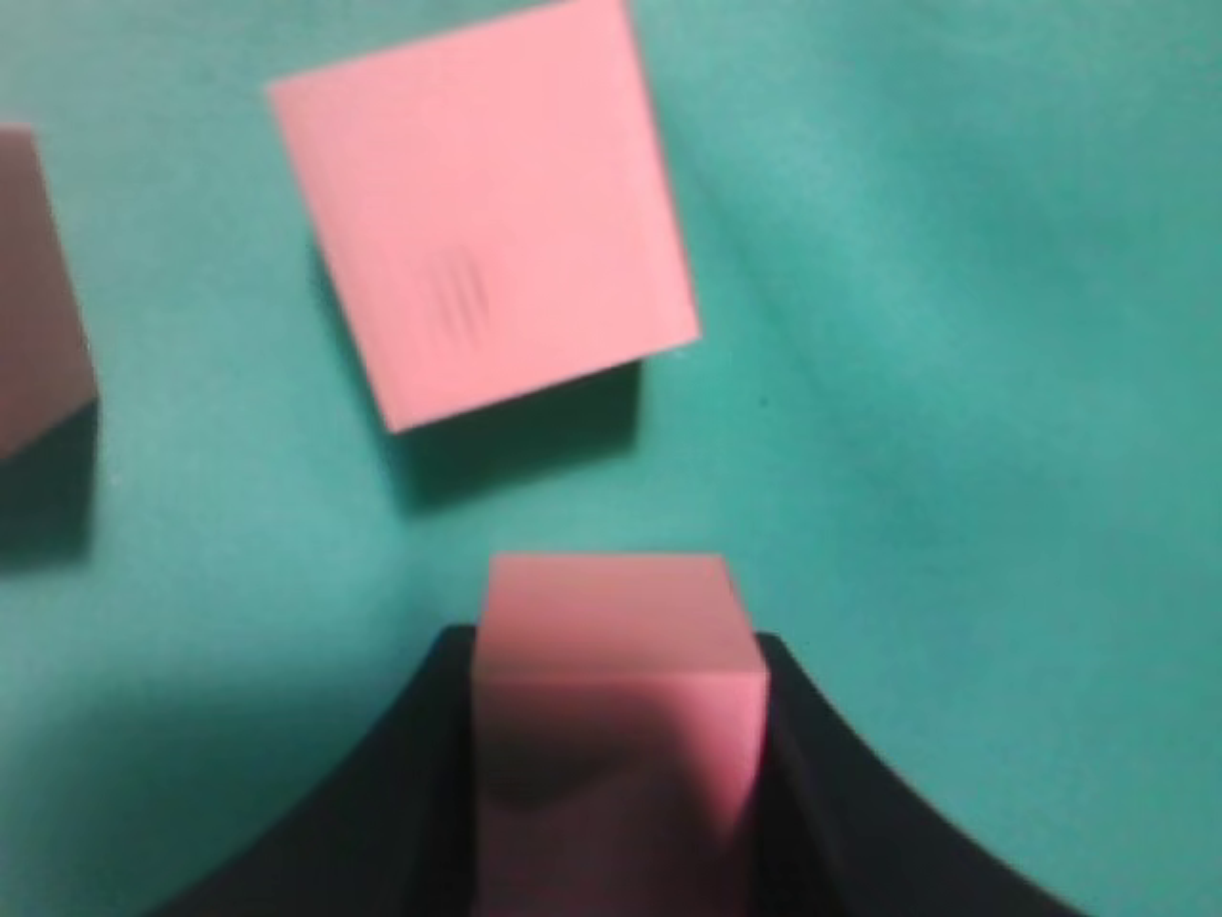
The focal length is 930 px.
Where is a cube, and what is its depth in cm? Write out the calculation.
Pixel: (478, 163)
Opposite edges: (326, 259), (662, 163)
Span in the image = sqrt((662 - 326)^2 + (259 - 163)^2) = 349 px
Real span: about 3.0 cm
Distance from the camera = focal length * real span / span in the image = 930 * 3.0 / 349 = 8.0 cm
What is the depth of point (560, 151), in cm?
8.0
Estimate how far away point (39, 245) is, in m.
0.097
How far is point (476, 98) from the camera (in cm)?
7.8
